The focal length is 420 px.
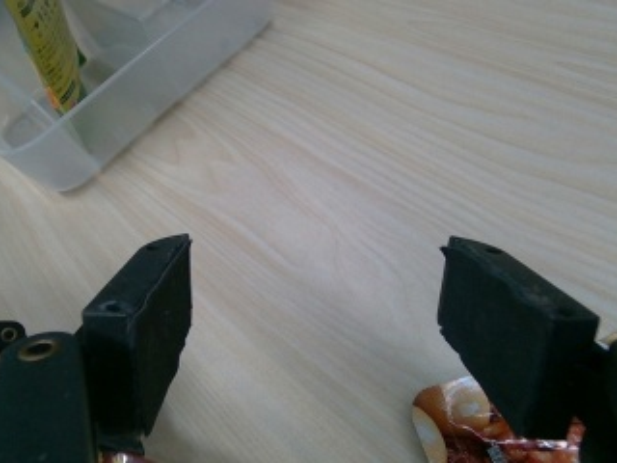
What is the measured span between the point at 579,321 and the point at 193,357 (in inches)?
6.51

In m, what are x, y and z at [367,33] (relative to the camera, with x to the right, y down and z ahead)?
(0.041, -0.140, 0.301)

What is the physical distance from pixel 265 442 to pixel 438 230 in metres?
0.12

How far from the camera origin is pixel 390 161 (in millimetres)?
237

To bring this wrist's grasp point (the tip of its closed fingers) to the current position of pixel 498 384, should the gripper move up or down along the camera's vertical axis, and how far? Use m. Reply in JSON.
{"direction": "down", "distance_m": 0.023}

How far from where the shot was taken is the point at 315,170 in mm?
242

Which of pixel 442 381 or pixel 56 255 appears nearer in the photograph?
pixel 442 381

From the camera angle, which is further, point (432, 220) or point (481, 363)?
point (432, 220)

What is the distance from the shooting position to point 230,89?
0.29 metres

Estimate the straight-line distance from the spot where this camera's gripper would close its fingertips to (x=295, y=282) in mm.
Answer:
96

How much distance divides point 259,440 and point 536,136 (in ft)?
0.67

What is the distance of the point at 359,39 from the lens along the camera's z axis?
0.981 feet

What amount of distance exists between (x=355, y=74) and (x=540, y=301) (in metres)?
0.24

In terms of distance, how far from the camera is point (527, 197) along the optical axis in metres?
0.21

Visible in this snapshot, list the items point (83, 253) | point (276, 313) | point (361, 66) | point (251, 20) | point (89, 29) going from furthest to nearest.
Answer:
point (89, 29) > point (251, 20) > point (361, 66) > point (83, 253) > point (276, 313)

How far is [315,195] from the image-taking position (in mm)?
233

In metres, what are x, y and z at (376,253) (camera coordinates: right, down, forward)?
(0.033, 0.011, 0.208)

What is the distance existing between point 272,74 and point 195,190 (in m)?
0.11

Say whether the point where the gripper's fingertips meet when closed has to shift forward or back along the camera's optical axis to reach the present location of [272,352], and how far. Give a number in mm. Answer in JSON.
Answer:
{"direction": "forward", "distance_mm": 78}

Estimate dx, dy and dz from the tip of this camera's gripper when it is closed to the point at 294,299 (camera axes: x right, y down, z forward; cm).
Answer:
(-0.7, 2.6, 8.9)

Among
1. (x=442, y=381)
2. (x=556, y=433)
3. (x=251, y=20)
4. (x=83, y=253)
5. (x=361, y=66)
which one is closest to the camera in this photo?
(x=556, y=433)

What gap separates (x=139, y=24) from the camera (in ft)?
1.19

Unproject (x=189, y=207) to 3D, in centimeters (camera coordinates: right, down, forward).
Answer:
(-7.1, -1.4, 24.5)

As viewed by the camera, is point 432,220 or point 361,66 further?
point 361,66

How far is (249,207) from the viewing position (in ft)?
0.78

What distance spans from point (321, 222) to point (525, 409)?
0.15 metres

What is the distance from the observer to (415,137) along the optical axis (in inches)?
9.56
